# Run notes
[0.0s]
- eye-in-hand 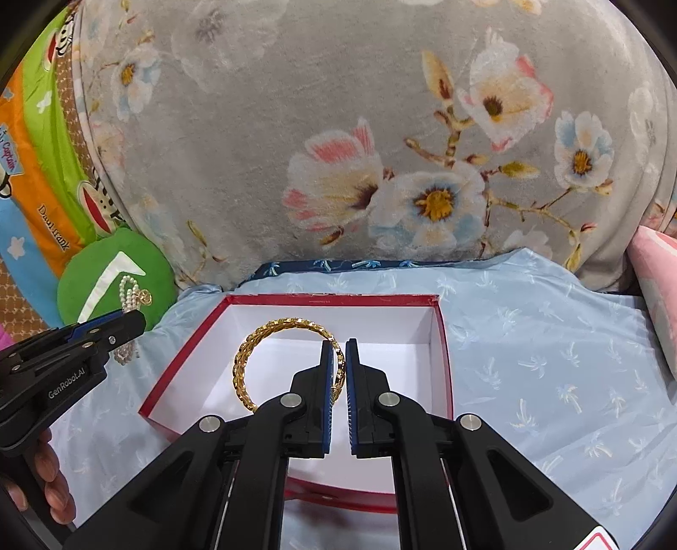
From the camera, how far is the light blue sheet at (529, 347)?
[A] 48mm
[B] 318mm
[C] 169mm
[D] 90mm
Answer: B
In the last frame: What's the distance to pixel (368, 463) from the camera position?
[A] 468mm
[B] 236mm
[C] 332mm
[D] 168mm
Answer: B
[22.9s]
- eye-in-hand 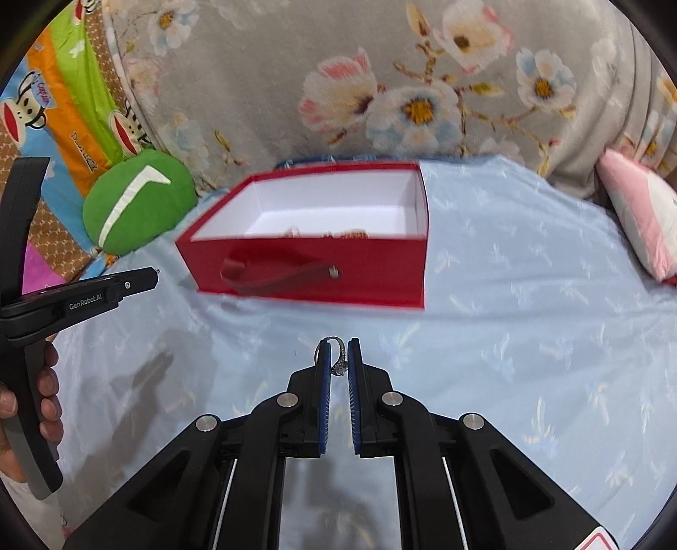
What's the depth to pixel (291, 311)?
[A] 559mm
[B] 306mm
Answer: B
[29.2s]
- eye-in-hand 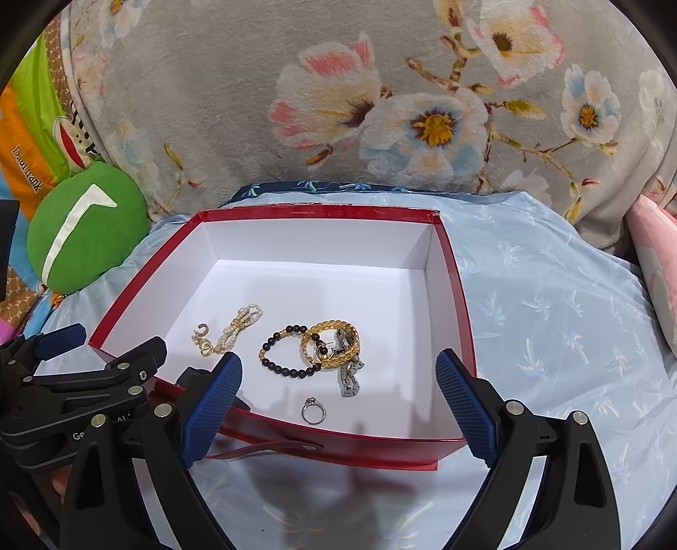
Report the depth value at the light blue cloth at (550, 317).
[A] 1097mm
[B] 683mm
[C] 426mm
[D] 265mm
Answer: D
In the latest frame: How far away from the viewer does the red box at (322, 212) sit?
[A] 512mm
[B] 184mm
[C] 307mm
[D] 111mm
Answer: C
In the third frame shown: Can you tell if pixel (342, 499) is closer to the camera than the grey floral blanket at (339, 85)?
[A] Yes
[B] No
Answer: A
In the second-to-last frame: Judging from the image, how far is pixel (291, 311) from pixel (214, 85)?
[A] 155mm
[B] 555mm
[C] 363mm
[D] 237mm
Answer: B
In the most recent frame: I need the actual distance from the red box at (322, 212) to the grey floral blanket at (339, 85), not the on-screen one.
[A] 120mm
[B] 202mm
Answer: B
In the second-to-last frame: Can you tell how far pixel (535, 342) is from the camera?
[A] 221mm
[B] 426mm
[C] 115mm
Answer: A
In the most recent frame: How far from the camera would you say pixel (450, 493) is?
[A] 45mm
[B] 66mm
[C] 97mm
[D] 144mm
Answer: D
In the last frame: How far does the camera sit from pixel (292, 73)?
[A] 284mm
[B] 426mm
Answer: A
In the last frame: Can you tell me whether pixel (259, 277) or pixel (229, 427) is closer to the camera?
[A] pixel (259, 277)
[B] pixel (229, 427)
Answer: B
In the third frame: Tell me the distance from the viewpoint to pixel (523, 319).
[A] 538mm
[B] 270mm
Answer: B
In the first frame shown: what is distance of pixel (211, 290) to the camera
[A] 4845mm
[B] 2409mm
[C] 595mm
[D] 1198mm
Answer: C
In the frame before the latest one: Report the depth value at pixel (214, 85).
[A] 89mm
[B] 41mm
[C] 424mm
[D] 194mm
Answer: C
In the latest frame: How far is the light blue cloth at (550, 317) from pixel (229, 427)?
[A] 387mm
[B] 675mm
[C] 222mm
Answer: A
